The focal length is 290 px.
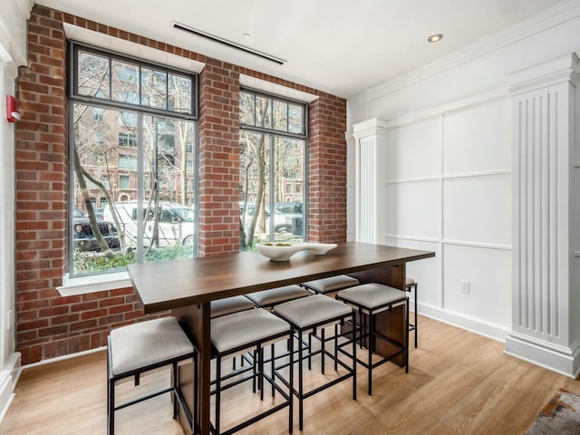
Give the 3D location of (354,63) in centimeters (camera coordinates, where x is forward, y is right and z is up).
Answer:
(327, 73, 172)

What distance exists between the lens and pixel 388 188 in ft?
12.5

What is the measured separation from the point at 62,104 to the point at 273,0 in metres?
1.91

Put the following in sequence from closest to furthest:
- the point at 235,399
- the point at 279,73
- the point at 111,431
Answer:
1. the point at 111,431
2. the point at 235,399
3. the point at 279,73

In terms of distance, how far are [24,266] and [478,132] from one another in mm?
4154

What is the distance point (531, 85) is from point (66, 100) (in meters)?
3.95

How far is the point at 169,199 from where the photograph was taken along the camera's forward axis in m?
3.16

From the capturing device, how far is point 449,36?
273 cm

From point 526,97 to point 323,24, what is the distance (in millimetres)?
1800

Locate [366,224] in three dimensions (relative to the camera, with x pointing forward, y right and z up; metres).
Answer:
(3.85, 1.01, -0.09)

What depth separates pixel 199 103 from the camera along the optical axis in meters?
3.26

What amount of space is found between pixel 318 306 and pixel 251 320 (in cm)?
48

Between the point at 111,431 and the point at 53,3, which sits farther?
the point at 53,3

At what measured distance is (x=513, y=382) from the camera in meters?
2.09

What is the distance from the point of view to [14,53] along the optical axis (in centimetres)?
202

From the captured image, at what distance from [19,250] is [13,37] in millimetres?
1502

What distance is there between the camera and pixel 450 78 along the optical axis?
10.2ft

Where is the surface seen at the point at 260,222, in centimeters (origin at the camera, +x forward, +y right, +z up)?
(382, -39, -7)

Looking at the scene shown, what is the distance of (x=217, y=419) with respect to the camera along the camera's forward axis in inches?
57.1

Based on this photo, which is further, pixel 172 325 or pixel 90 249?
pixel 90 249

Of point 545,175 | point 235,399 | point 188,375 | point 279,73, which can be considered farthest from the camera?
point 279,73

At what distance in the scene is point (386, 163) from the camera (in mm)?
3793

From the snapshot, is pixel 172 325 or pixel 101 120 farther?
pixel 101 120
